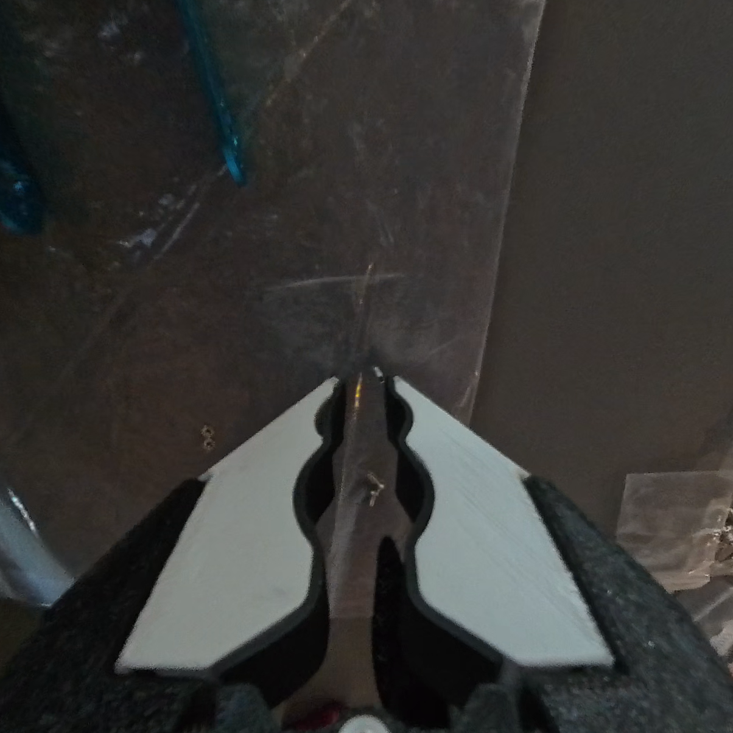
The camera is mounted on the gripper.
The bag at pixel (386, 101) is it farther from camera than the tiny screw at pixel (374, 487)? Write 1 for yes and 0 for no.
0
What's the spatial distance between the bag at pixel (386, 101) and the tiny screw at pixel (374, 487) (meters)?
The distance is about 0.12 meters.
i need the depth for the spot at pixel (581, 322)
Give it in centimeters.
Roughly 16 centimeters from the viewpoint.
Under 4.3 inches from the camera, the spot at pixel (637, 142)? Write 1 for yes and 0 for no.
0
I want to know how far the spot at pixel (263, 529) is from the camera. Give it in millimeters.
It's about 80 millimeters away.
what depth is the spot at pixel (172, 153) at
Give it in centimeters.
Around 14 centimeters.
